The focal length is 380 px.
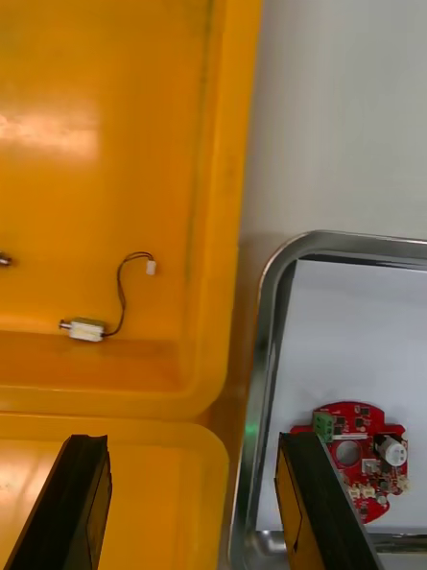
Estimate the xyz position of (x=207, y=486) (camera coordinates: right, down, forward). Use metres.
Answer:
(-0.003, 0.110, 0.210)

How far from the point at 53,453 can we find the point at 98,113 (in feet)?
0.766

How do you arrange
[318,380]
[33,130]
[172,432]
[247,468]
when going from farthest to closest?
[318,380]
[247,468]
[33,130]
[172,432]

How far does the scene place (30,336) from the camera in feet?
0.808

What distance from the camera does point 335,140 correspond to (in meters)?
0.249

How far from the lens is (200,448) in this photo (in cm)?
20.5

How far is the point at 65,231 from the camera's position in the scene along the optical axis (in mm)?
239

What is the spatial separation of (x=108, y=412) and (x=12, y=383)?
5.2 centimetres

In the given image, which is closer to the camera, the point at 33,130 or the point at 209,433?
the point at 209,433

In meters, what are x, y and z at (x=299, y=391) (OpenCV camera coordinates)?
(0.062, 0.077, 0.277)

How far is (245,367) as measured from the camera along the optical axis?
0.888 ft

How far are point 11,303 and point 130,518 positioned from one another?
0.591 ft

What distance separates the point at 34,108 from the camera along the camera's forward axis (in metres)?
0.223

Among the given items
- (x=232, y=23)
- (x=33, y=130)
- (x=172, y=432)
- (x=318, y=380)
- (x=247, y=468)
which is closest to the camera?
(x=232, y=23)

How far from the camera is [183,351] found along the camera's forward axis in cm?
23.7

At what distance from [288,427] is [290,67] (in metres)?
0.248

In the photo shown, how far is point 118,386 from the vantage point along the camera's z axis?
20.0cm

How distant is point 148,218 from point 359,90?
6.38 inches

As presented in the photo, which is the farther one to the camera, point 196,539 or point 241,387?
point 241,387

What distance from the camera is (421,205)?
10.32 inches

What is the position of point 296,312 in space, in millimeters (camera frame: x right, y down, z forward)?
(57, 19, 264)

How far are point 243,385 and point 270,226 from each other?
0.113 m

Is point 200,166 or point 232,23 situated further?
point 200,166
